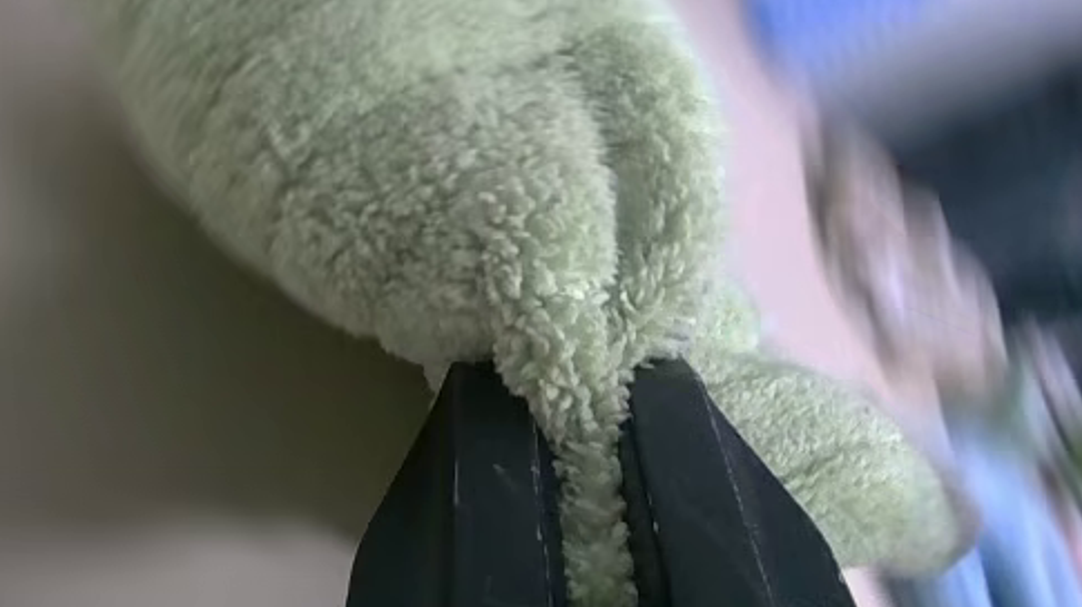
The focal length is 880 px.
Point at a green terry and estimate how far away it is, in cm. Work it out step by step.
Pixel: (411, 92)
Edges: (315, 313), (693, 60)
Span in the image = √((693 − 315)² + (313 − 60)²) = 455 px
Actual span ≈ 4.8 cm
Depth = focal length × actual span / span in the image = 880 × 4.8 / 455 = 9.3 cm
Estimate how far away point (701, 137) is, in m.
0.085
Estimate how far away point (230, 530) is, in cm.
11.3
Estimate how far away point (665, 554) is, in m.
0.062
